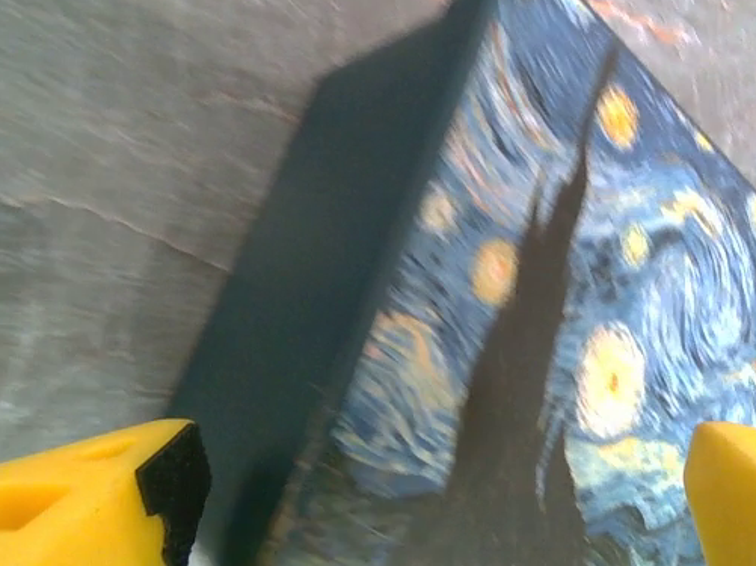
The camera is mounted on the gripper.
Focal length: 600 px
For this frame, decide whether the end effector is aligned with the starry night box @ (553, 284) to within 4cm.
[A] Yes
[B] No
A
How far past the fingertips, in the pointing direction, is the starry night box?
[A] 5.2cm
[B] 1.3cm
[C] 2.6cm
[D] 10.4cm
C
